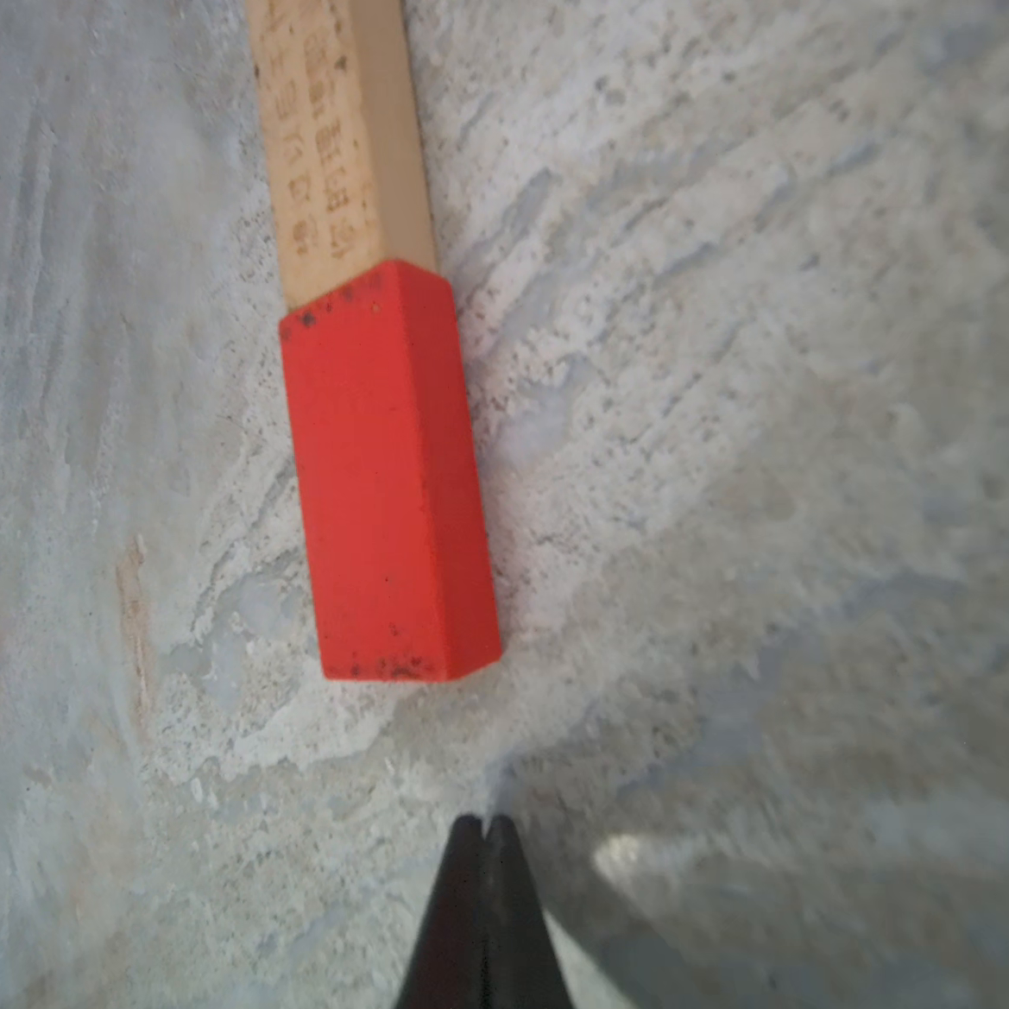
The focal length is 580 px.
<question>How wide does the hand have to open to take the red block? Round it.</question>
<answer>Approximately 3 cm.</answer>
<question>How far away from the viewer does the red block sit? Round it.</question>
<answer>About 9 cm from the camera.</answer>
